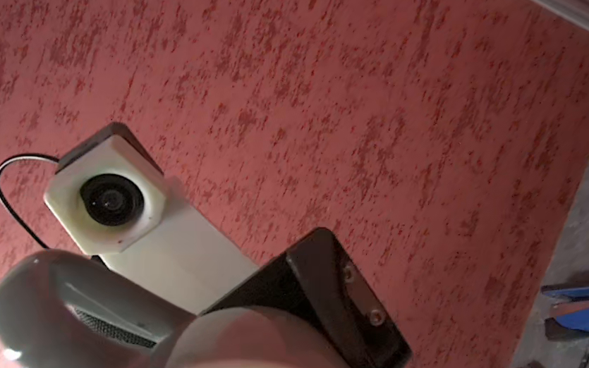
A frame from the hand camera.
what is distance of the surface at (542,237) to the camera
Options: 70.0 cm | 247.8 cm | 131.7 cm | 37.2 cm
70.0 cm
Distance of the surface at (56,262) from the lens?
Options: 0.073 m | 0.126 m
0.126 m
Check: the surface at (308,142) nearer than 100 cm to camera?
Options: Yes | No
Yes
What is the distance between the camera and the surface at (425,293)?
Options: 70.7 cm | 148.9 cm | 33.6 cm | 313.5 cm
70.7 cm
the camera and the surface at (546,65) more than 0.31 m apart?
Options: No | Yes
Yes
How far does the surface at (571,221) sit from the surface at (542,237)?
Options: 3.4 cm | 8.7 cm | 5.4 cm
8.7 cm
